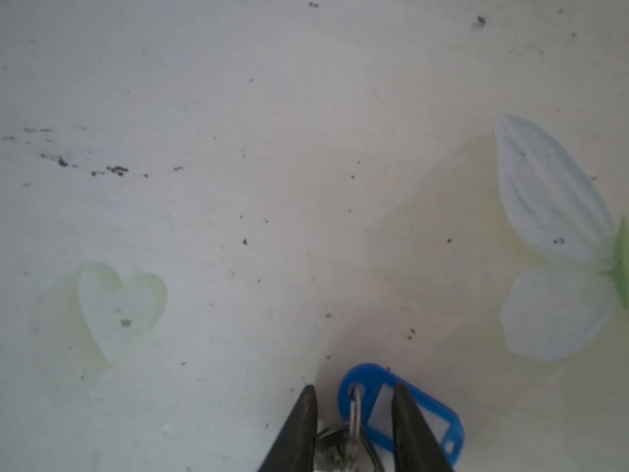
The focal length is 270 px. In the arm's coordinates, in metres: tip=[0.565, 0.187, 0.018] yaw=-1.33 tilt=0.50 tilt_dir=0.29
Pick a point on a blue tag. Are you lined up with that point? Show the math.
Blue tag: pixel (366, 372)
Where the gripper would land: (350, 394)
Gap right in the image: about 0.006 m
Gap up in the image: about 0.007 m
Image right, in the arm's axes = (cos(yaw), sin(yaw)) = (cos(-1.33), sin(-1.33)) = (0.238, -0.971)
Image up, in the arm's axes = (-sin(yaw), cos(yaw)) = (0.971, 0.238)
Move = gap right * image right + gap up * image up = 0.006 * (0.238, -0.971) + 0.007 * (0.971, 0.238) = (0.008, -0.004) m
Target = tip + move = (0.565, 0.187) + (0.008, -0.004) = (0.573, 0.183) m
Length of the move = sqrt(0.008^2 + (-0.004)^2) = 0.009 m
Lined up (within 0.02 m)? 0.009 < 0.02, so yes
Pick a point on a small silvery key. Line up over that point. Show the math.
Small silvery key: pixel (330, 445)
Where the gripper would land: (350, 394)
Gap right in the image: about -0.007 m
Gap up in the image: about -0.015 m
Image right, in the arm's axes = (cos(yaw), sin(yaw)) = (cos(-1.33), sin(-1.33)) = (0.238, -0.971)
Image up, in the arm's axes = (-sin(yaw), cos(yaw)) = (0.971, 0.238)
Move = gap right * image right + gap up * image up = -0.007 * (0.238, -0.971) + (-0.015) * (0.971, 0.238) = (-0.016, 0.003) m
Target = tip + move = (0.565, 0.187) + (-0.016, 0.003) = (0.549, 0.190) m
Length of the move = sqrt((-0.016)^2 + 0.003^2) = 0.016 m
Lined up to begin with (within 0.02 m)? 0.016 < 0.02, so yes
